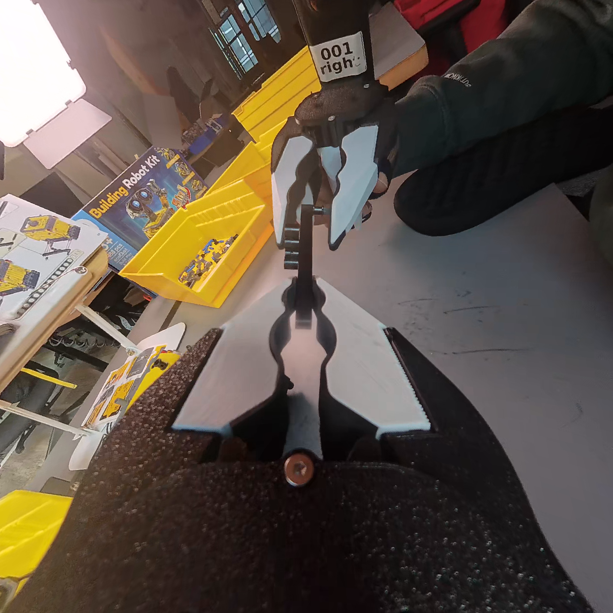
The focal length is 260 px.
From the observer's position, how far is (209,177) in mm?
915

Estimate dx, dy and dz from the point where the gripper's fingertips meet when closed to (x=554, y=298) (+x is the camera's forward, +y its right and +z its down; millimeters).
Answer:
(21, 167, 9)

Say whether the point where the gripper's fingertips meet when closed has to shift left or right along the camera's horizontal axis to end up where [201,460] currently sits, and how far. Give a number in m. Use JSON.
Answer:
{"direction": "left", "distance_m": 0.023}

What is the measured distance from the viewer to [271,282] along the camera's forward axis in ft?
1.270

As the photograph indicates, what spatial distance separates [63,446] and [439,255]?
64.5 cm

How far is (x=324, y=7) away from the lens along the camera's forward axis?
16.8 cm

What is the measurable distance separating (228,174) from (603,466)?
2.206 ft

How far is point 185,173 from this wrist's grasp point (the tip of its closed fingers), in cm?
67.3

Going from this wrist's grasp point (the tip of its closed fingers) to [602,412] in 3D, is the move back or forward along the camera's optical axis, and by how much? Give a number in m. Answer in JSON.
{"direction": "back", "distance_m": 0.021}

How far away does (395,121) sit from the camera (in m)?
0.184

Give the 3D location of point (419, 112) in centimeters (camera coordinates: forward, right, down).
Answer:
(24.2, 10.6, -18.2)

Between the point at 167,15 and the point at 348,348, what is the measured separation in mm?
3949

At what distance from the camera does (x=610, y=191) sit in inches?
6.71

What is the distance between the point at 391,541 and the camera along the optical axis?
4.3 cm

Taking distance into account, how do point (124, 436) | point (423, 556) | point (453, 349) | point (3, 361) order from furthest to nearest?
1. point (3, 361)
2. point (453, 349)
3. point (124, 436)
4. point (423, 556)

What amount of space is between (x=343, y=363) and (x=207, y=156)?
1099mm

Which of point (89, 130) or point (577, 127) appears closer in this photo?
point (577, 127)

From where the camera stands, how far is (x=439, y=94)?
0.235 meters

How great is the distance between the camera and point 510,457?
140mm

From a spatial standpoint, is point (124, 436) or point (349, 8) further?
point (349, 8)

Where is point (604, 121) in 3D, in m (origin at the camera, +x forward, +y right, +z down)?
(0.214, 0.249, -0.154)

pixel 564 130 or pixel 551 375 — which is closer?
pixel 551 375

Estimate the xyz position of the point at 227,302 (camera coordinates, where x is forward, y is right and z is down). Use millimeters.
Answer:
(427, -132, -7)

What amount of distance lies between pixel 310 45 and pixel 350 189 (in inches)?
4.97

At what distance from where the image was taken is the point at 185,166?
65.4cm

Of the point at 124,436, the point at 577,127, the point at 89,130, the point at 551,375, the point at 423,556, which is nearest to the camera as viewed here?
the point at 423,556

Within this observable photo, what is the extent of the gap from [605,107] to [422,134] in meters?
0.157
